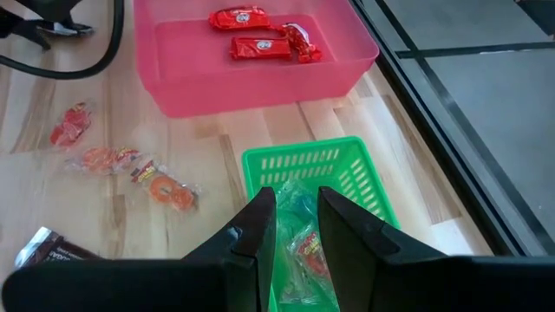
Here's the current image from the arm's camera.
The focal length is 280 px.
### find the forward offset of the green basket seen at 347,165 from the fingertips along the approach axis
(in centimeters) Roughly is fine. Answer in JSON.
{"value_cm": 16}

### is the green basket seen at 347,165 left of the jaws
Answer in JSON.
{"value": false}

